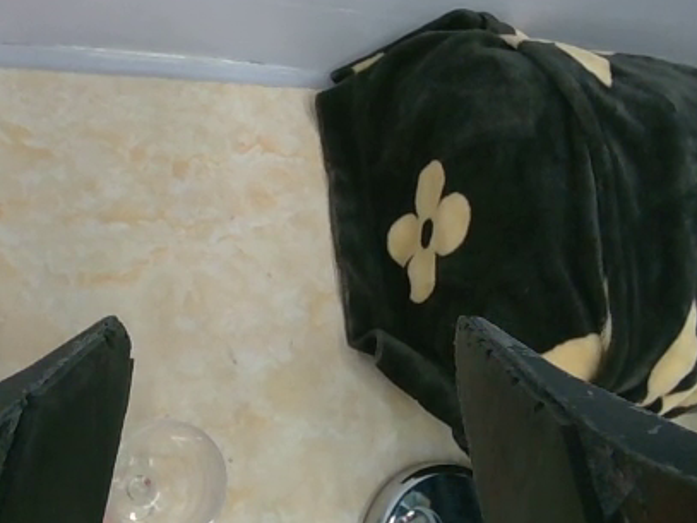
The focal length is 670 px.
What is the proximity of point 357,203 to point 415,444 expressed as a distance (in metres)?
0.216

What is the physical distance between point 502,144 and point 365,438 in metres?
0.257

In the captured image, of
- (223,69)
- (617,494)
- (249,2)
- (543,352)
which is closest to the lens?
(617,494)

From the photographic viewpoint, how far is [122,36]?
54.9 centimetres

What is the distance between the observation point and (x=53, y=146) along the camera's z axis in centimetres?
52.3

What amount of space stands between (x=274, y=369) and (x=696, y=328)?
1.048ft

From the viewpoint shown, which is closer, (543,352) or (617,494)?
(617,494)

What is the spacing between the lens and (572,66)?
1.766 feet

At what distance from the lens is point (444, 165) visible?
21.63 inches

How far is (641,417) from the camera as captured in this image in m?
0.095

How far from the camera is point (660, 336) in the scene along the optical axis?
1.640ft

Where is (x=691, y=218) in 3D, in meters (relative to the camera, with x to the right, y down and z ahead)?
(0.248, -0.031, 0.506)

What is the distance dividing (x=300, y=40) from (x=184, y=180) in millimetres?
171

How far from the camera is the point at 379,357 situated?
545mm

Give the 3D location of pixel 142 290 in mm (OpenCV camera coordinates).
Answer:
(-162, 23, 516)

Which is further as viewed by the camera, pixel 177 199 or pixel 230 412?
pixel 177 199

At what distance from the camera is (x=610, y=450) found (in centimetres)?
8.1

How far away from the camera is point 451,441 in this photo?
58.5 cm

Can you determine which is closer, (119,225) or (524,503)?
(524,503)

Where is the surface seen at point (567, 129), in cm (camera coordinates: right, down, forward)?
(16.2, -9.8, 51.0)

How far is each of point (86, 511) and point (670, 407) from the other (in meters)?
0.526

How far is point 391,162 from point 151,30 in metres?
0.234

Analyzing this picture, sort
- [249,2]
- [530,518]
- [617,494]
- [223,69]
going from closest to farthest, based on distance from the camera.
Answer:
[617,494], [530,518], [249,2], [223,69]
